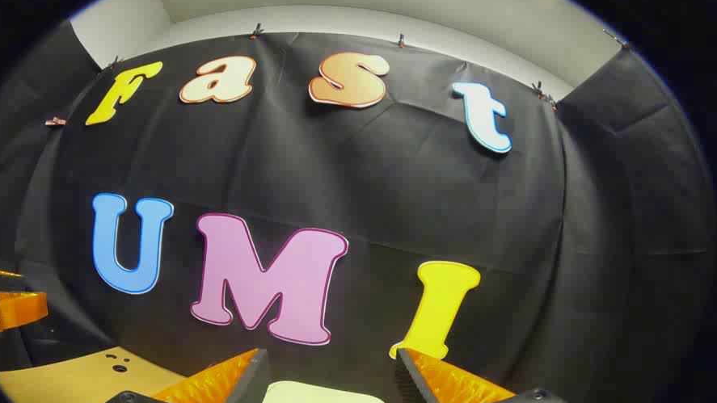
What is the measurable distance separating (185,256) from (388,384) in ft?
2.087

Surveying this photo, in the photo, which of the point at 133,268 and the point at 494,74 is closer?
the point at 133,268

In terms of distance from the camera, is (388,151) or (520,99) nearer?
(388,151)

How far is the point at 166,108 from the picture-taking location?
1.774 ft

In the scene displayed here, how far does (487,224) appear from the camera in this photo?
1.871ft

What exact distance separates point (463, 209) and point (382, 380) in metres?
0.525

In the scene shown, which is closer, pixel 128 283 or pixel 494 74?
pixel 128 283

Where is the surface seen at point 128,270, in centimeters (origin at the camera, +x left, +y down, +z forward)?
(60.3, 17.3, 45.4)

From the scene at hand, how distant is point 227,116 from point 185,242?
0.369 metres

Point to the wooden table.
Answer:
(56,388)

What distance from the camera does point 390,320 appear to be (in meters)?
0.517

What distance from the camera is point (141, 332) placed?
449 millimetres

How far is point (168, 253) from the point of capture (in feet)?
1.599

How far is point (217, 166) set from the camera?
538 mm

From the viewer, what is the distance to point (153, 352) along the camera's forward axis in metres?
0.453

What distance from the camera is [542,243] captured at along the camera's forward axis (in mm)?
590

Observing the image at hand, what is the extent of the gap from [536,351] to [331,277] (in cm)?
64.8

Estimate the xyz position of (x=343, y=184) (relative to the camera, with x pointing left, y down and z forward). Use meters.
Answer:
(0.031, -0.042, 0.559)
